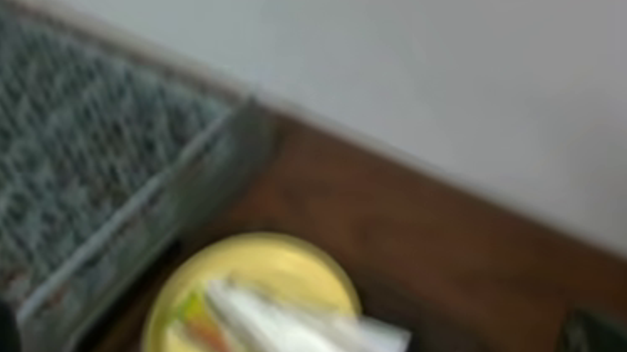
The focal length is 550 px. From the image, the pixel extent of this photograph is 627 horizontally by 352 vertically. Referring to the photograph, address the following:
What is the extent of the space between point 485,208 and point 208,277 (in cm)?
28.9

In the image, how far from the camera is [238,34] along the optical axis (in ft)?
2.109

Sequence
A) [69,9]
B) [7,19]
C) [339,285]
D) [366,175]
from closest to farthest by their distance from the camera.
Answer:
[339,285], [366,175], [7,19], [69,9]

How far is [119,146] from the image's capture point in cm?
62.6

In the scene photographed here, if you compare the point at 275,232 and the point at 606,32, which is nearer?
the point at 606,32

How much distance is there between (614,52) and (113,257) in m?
0.434

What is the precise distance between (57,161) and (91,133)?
2.07 inches

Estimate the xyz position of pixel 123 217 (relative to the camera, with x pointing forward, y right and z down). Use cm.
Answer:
(45.9, -16.3, 3.5)

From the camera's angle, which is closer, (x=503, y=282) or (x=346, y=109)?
(x=503, y=282)

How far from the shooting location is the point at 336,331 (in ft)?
1.546

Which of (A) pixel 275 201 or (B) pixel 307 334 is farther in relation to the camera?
(A) pixel 275 201

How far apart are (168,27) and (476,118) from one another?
426 millimetres

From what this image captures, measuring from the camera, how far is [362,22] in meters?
0.524

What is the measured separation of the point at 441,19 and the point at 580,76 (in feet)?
0.394

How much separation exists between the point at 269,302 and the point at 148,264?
12.1 centimetres

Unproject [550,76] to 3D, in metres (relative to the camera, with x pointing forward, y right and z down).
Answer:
(0.453, 0.193, -0.082)

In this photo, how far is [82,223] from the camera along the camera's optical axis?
55.9 centimetres

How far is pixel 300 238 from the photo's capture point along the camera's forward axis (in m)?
0.558

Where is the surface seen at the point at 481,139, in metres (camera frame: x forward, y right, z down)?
(0.542, 0.164, -0.036)

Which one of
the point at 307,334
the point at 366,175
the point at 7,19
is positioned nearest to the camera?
the point at 307,334

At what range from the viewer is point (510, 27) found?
44.3 centimetres

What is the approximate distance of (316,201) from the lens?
588 mm

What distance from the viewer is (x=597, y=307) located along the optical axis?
50.3 cm
